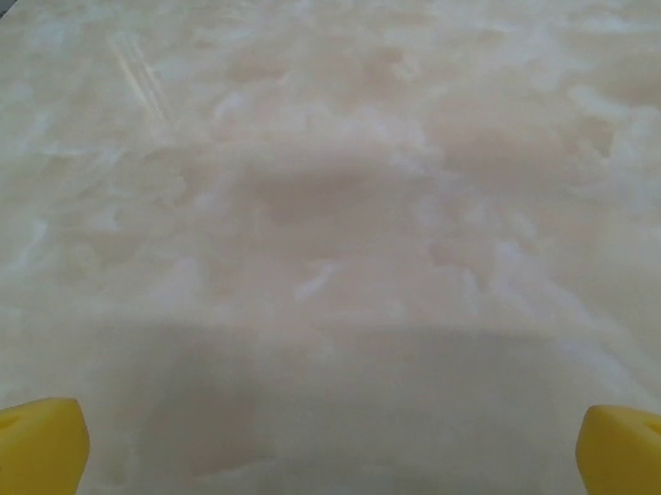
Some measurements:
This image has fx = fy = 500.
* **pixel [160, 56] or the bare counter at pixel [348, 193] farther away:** Pixel [160, 56].
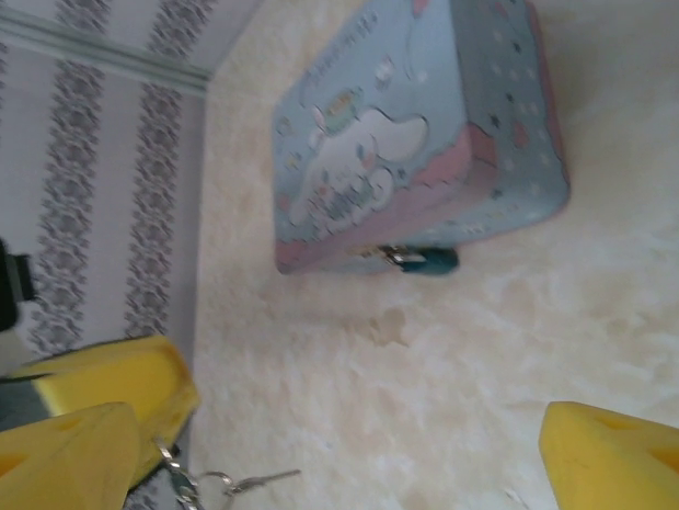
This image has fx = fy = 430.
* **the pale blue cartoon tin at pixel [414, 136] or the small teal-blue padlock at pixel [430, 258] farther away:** The small teal-blue padlock.
